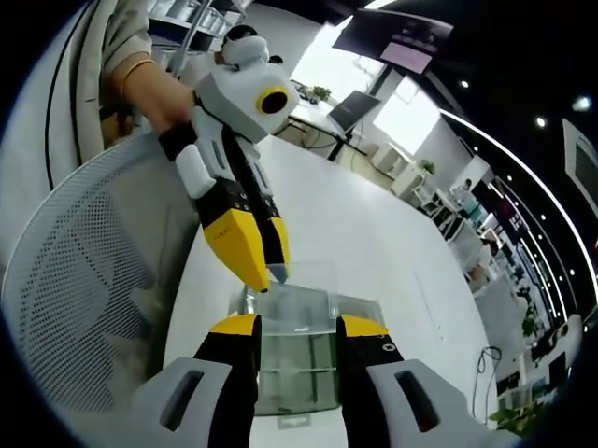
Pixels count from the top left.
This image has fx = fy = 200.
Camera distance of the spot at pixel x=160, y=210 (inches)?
8.3

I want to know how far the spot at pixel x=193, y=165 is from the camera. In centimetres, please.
10.0

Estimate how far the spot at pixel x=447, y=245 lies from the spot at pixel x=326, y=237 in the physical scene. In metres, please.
0.956

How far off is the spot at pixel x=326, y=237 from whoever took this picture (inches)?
16.8

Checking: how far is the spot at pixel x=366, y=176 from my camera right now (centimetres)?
350.4

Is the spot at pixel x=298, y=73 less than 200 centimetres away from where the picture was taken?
no

